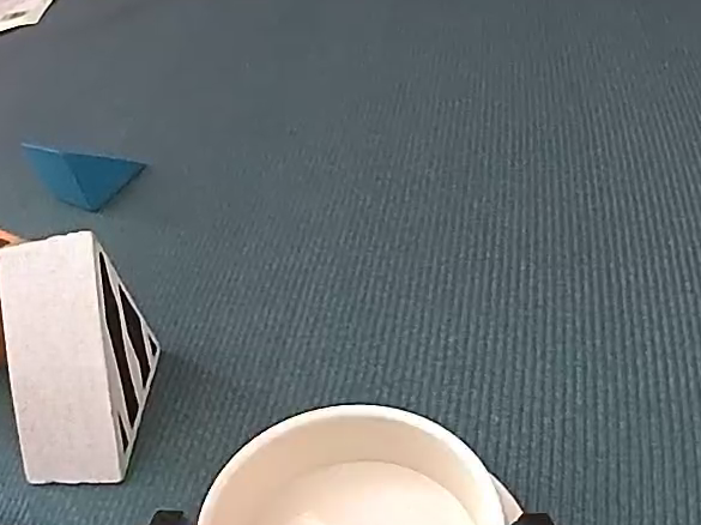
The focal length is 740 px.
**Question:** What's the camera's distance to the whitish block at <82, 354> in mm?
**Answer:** around 156 mm

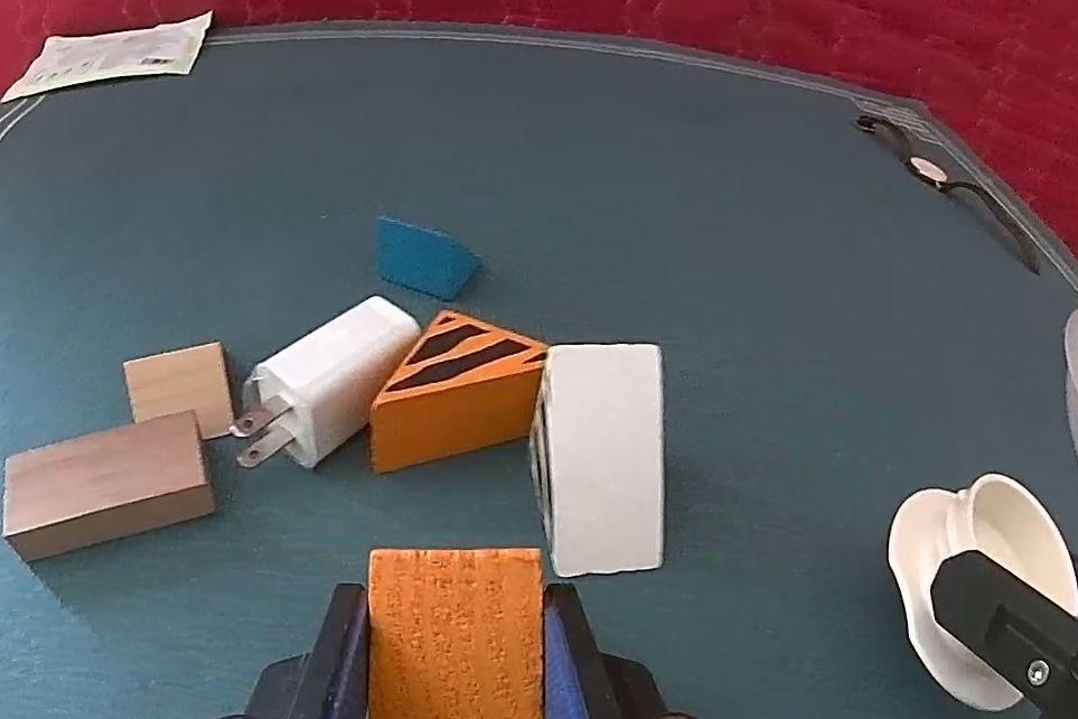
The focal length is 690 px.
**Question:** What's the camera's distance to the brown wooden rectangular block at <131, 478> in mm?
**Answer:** around 163 mm

